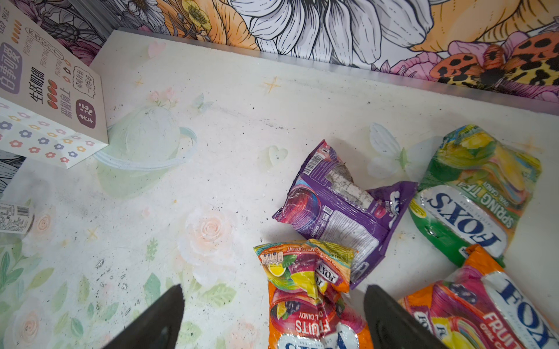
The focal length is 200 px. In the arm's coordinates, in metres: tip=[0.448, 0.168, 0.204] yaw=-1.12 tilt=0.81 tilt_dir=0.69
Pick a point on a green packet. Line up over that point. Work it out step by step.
Green packet: pixel (468, 204)
Going straight down, the gripper lands at: (300, 270)
Gap right in the picture ~ 0.178 m
Gap up in the picture ~ 0.064 m
Picture right, in the arm's axes = (cos(yaw), sin(yaw)) = (cos(-1.12), sin(-1.12)) = (0.436, -0.900)
Picture up, in the arm's axes = (-sin(yaw), cos(yaw)) = (0.900, 0.436)
Move = gap right * picture right + gap up * picture up = 0.178 * (0.436, -0.900) + 0.064 * (0.900, 0.436) = (0.135, -0.132) m
Target = tip + move = (0.448, 0.168) + (0.135, -0.132) = (0.583, 0.036) m
Distance to move = sqrt(0.135**2 + (-0.132)**2) = 0.189 m
Already lined up (within 0.02 m)? 0.189 >= 0.02, so no
